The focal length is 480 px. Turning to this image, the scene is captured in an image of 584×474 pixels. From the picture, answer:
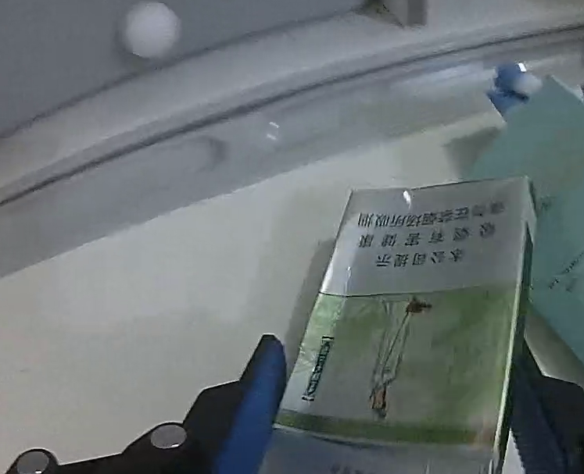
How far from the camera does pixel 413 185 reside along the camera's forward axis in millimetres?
178

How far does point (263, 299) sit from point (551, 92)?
114mm

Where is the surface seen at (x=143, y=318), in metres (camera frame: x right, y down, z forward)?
(-0.053, 0.028, 0.162)

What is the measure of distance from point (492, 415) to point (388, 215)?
0.067m

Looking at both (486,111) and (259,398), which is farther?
(486,111)

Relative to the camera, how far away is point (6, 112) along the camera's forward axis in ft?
0.662

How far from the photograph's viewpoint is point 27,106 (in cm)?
20.3

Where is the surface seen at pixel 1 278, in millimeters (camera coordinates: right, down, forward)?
(-128, 18, 182)

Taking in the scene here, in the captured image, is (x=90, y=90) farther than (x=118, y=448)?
Yes

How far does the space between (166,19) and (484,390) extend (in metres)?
0.188

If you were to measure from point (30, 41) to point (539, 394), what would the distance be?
0.728 feet

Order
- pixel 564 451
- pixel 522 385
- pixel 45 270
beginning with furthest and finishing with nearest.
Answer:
pixel 45 270 > pixel 522 385 > pixel 564 451

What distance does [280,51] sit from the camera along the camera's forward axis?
0.220 m

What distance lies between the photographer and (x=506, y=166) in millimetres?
137

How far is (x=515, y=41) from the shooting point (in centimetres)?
21.8

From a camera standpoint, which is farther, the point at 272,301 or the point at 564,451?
the point at 272,301

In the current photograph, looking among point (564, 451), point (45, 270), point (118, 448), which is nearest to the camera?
point (564, 451)

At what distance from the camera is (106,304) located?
167mm

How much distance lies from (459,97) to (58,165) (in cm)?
19.1

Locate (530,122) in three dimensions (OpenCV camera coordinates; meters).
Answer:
(0.072, -0.035, 0.131)

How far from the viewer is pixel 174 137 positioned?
8.20 inches

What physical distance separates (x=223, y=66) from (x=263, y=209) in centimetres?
8.5

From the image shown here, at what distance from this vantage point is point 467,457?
0.085 m
